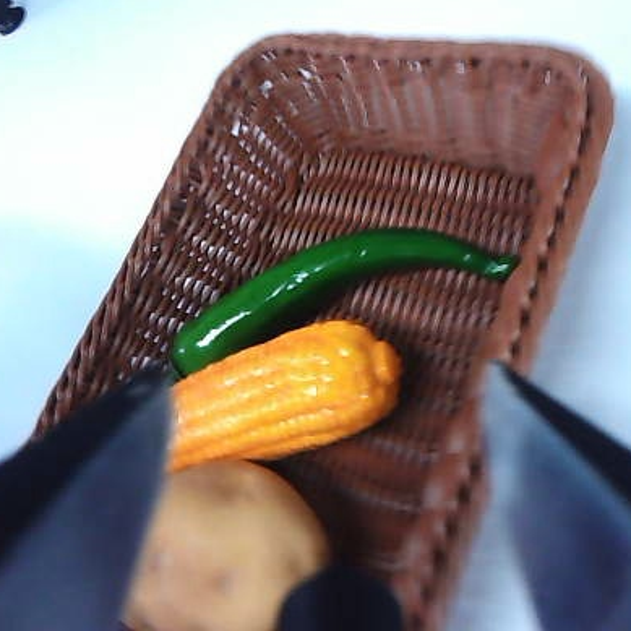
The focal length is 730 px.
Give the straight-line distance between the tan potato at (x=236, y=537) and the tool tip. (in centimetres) 5.4
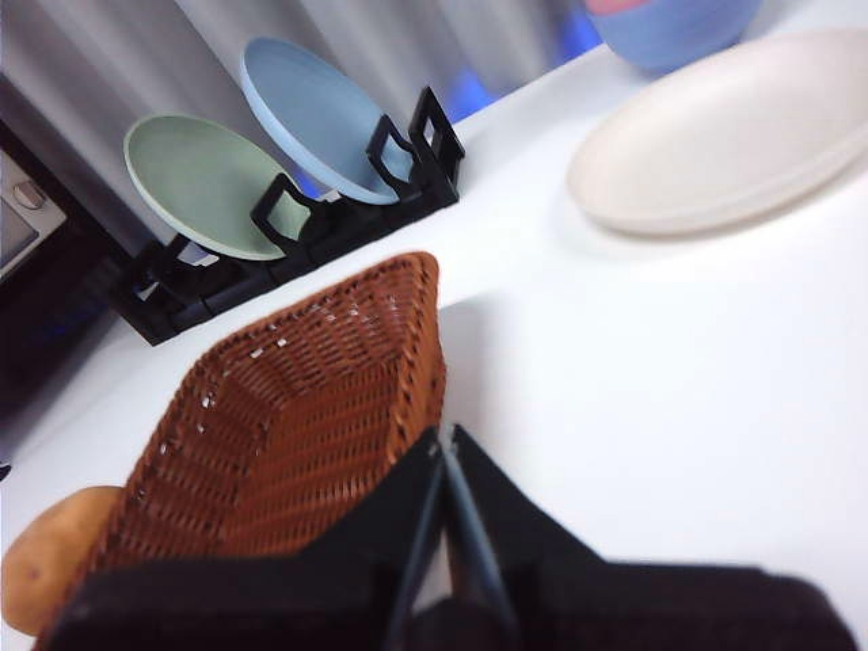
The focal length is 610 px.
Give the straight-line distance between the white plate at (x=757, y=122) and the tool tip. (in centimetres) 38.3
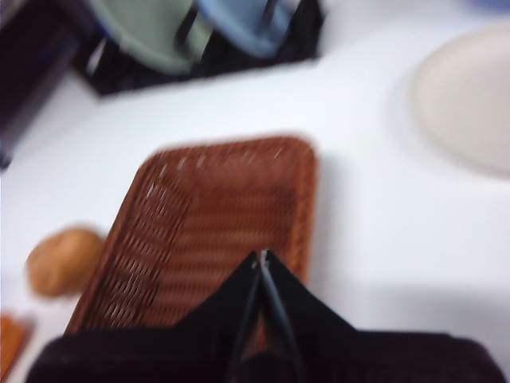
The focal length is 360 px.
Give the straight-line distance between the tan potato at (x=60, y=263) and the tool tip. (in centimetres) 30.8
